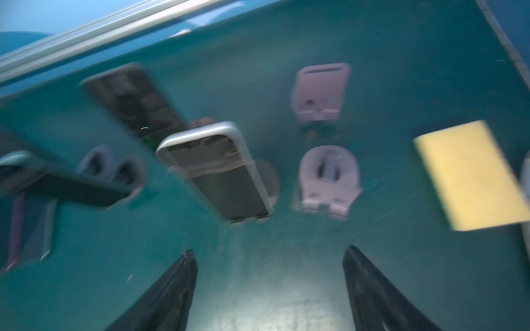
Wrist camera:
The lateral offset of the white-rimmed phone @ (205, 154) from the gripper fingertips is 0.054 m to the left.
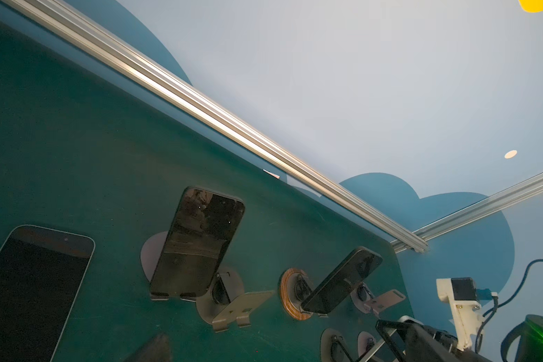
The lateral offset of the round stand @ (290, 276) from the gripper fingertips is 0.011 m to the right.
